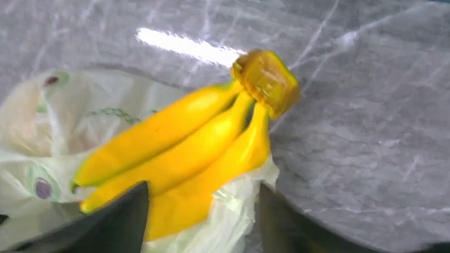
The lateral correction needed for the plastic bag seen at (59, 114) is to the left.
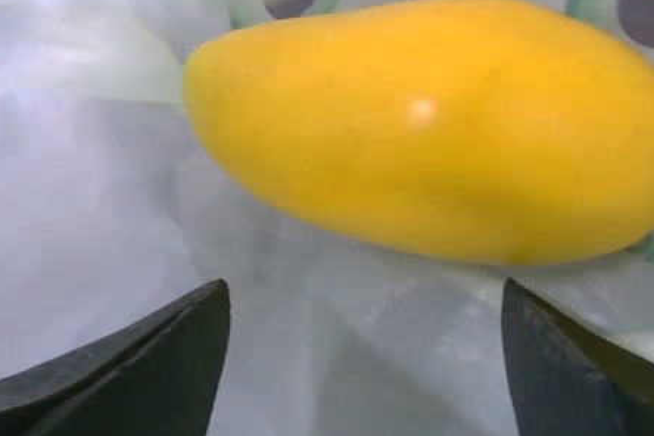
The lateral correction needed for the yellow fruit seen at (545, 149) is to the right.
